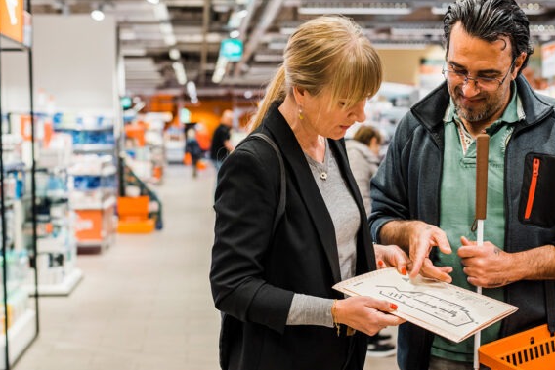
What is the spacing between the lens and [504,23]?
2077 mm

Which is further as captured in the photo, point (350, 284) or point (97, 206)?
point (97, 206)

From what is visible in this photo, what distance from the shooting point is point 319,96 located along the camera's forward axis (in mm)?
1980

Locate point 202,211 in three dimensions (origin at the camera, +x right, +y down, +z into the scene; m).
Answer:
(-1.62, 0.57, 18.48)

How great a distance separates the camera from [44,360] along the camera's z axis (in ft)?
21.3

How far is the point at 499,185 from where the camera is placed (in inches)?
87.0

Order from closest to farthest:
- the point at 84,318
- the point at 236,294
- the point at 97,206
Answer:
the point at 236,294, the point at 84,318, the point at 97,206

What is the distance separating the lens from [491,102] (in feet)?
7.13

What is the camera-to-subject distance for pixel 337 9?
14.9 m

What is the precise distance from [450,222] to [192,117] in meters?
49.5

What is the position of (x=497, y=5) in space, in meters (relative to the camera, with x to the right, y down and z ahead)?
(0.53, -0.44, 2.10)

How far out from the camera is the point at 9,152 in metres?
6.63

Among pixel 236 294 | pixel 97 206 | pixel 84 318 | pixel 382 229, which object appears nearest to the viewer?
pixel 236 294

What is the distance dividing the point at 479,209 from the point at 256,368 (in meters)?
0.65

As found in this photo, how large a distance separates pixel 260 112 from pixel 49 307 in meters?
6.87

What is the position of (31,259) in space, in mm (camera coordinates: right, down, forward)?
(-2504, 757, 8655)

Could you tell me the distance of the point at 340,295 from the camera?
6.76ft

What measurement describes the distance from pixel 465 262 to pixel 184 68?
3344 centimetres

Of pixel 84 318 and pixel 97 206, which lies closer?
pixel 84 318

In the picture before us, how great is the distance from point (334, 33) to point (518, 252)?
0.72m

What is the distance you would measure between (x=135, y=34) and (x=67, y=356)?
52.9 feet

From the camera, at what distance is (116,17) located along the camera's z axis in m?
18.1
